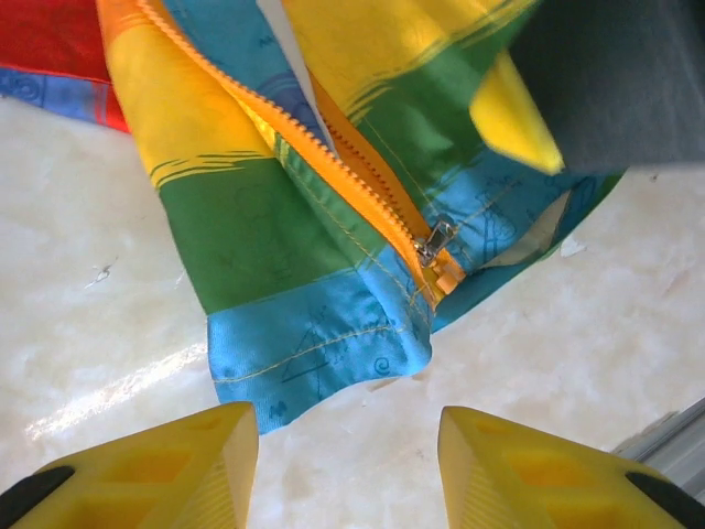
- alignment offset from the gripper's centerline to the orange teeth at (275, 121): left 0.026 meters and up 0.052 meters
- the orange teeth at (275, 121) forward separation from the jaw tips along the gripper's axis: 0.088 meters
